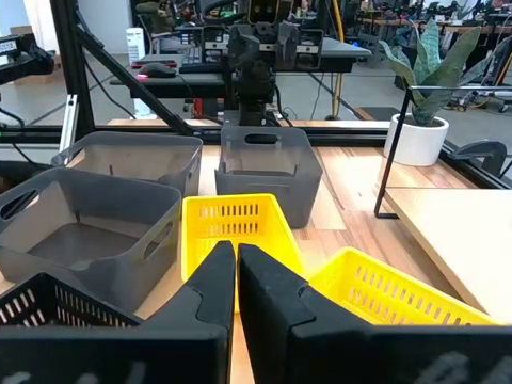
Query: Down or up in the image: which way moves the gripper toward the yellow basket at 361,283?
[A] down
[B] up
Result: A
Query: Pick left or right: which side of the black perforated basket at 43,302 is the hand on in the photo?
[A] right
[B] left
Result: A
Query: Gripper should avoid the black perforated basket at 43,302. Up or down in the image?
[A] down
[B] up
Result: B
